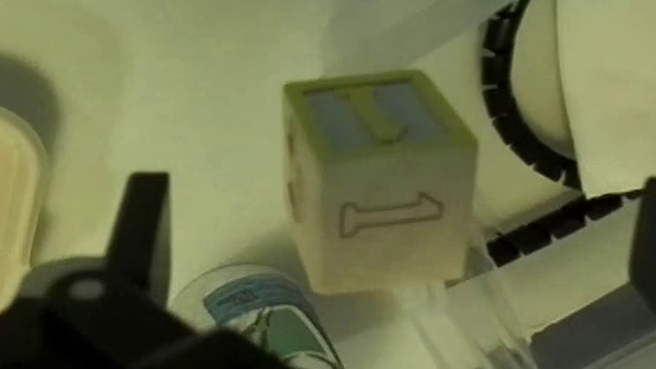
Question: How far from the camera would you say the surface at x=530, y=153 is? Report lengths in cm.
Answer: ~33.8 centimetres.

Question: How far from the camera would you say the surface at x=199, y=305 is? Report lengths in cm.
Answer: ~34.1 centimetres.

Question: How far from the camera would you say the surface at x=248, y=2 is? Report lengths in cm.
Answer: ~28.3 centimetres.

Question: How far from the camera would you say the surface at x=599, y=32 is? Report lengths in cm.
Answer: ~31.3 centimetres.

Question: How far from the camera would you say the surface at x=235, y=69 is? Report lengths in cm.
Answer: ~29.6 centimetres.

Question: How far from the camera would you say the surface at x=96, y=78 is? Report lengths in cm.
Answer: ~28.6 centimetres.

